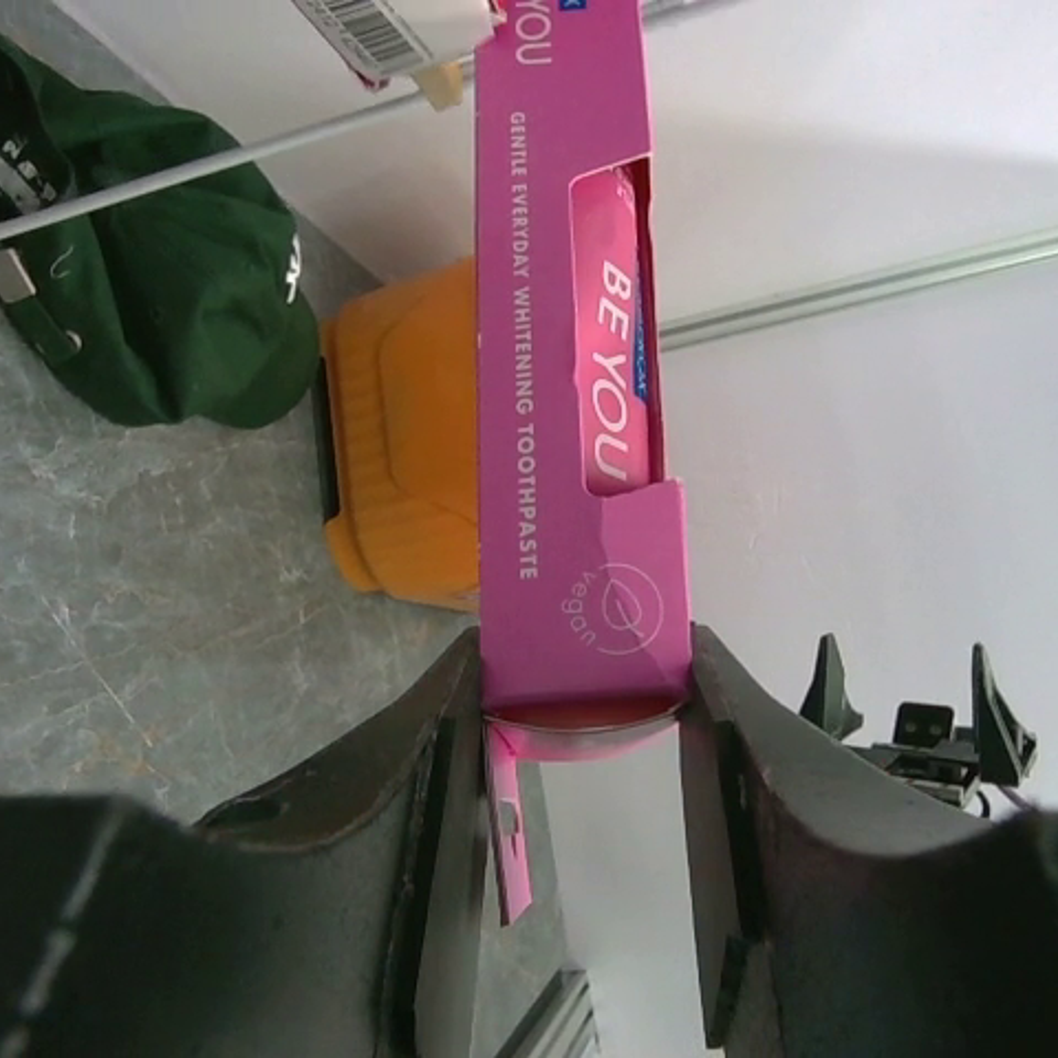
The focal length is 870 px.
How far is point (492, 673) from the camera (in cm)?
12.8
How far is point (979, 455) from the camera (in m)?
0.978
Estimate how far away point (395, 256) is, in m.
0.798
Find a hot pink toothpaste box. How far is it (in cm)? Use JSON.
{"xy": [583, 585], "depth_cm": 13.0}
